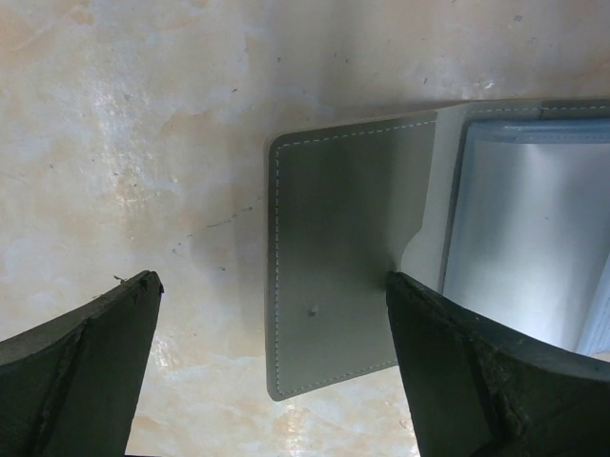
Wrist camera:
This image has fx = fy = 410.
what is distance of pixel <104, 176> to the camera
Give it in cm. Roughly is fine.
~15 centimetres

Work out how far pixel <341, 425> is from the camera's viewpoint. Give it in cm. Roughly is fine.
~21 centimetres

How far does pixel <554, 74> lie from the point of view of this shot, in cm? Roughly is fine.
~14 centimetres

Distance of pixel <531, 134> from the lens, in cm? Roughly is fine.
~14 centimetres

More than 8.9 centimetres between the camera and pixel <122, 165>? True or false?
True

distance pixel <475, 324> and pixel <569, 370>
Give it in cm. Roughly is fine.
~3 centimetres

